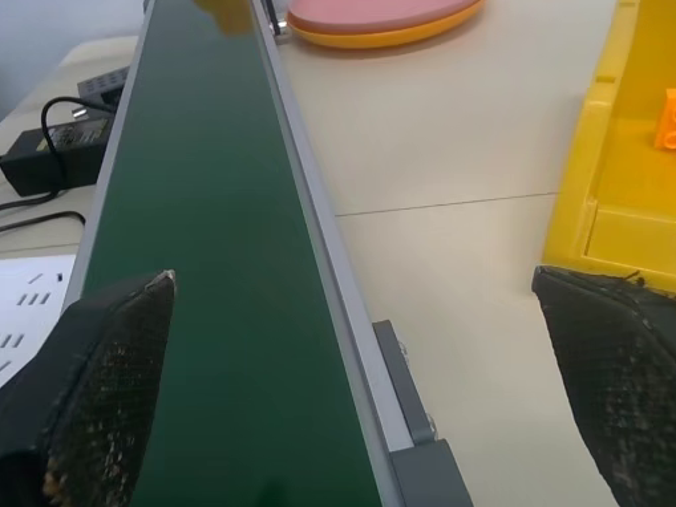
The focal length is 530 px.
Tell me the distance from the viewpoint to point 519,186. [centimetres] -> Approx. 31.0cm.
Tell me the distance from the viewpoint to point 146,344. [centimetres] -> Approx. 8.4cm.
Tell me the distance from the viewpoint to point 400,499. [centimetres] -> Approx. 12.0cm.
